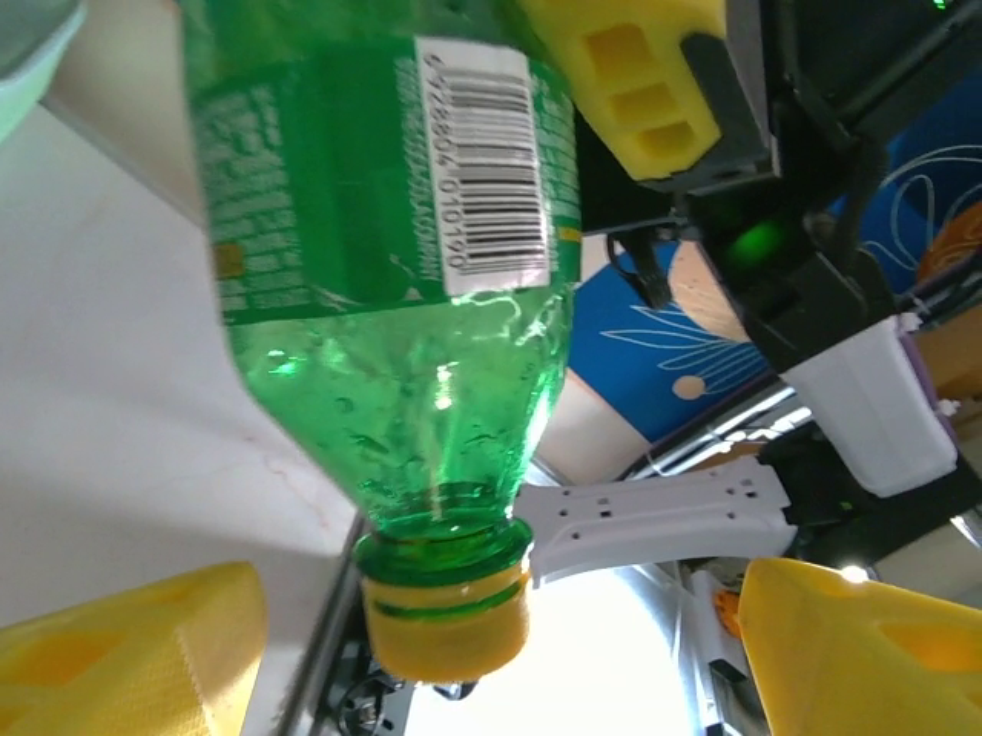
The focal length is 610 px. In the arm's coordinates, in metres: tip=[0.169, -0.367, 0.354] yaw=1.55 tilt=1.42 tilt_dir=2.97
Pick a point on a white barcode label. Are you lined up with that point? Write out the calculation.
White barcode label: pixel (493, 221)
Going straight down, the gripper lands at: (502, 591)
Gap right in the image ≈ -0.035 m
Gap up in the image ≈ 0.021 m
Image right, in the arm's axes = (cos(yaw), sin(yaw)) = (cos(1.55), sin(1.55)) = (0.021, 1.000)
Image up, in the arm's axes = (-sin(yaw), cos(yaw)) = (-1.000, 0.021)
Move = gap right × image right + gap up × image up = -0.035 × (0.021, 1.000) + 0.021 × (-1.000, 0.021) = (-0.022, -0.035) m
New position = tip + move = (0.169, -0.367) + (-0.022, -0.035) = (0.147, -0.402) m
Distance to move = √((-0.022)² + (-0.035)²) = 0.041 m
Lined up (within 0.02 m)? 0.041 ≥ 0.02, so no
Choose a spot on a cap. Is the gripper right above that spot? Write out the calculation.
Cap: pixel (424, 643)
Going straight down, the gripper lands at: (502, 591)
Gap right in the image ≈ -0.005 m
Gap up in the image ≈ -0.005 m
Image right, in the arm's axes = (cos(yaw), sin(yaw)) = (cos(1.55), sin(1.55)) = (0.021, 1.000)
Image up, in the arm's axes = (-sin(yaw), cos(yaw)) = (-1.000, 0.021)
Move = gap right × image right + gap up × image up = -0.005 × (0.021, 1.000) + (-0.005) × (-1.000, 0.021) = (0.005, -0.005) m
New position = tip + move = (0.169, -0.367) + (0.005, -0.005) = (0.174, -0.372) m
Distance to move = √(0.005² + (-0.005)²) = 0.007 m
Lined up (within 0.02 m)? 0.007 < 0.02, so yes
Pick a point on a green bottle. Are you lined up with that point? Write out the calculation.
Green bottle: pixel (387, 167)
Going straight down, the gripper lands at: (502, 591)
Gap right in the image ≈ -0.050 m
Gap up in the image ≈ 0.020 m
Image right, in the arm's axes = (cos(yaw), sin(yaw)) = (cos(1.55), sin(1.55)) = (0.021, 1.000)
Image up, in the arm's axes = (-sin(yaw), cos(yaw)) = (-1.000, 0.021)
Move = gap right × image right + gap up × image up = -0.050 × (0.021, 1.000) + 0.020 × (-1.000, 0.021) = (-0.021, -0.050) m
New position = tip + move = (0.169, -0.367) + (-0.021, -0.050) = (0.148, -0.417) m
Distance to move = √((-0.021)² + (-0.050)²) = 0.054 m
Lined up (within 0.02 m)? 0.054 ≥ 0.02, so no
